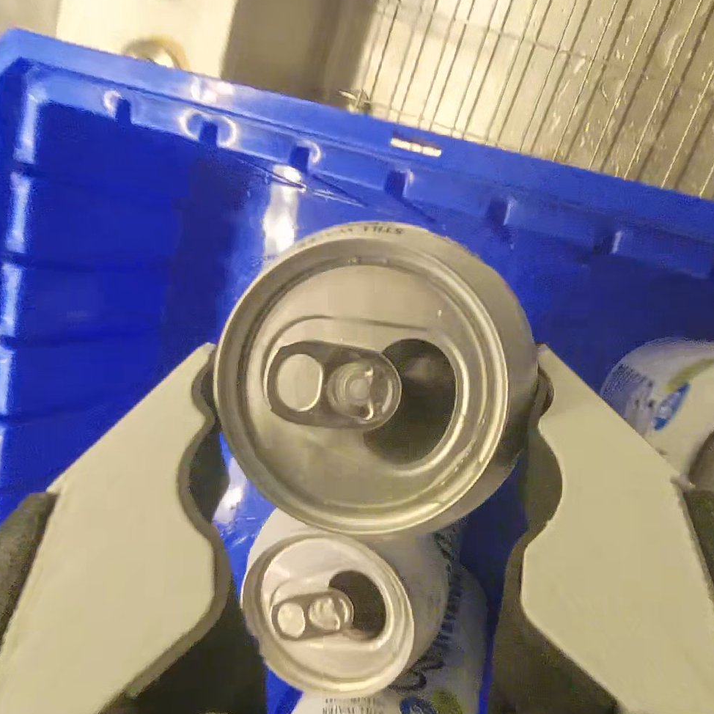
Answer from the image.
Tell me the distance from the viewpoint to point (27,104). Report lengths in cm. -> 21.8 centimetres
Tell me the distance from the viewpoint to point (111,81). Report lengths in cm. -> 19.9 centimetres
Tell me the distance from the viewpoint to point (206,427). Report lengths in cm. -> 10.5 centimetres
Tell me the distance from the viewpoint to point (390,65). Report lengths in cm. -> 52.9 centimetres
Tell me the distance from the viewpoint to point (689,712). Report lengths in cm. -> 5.7 centimetres
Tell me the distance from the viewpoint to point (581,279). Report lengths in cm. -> 25.5 centimetres
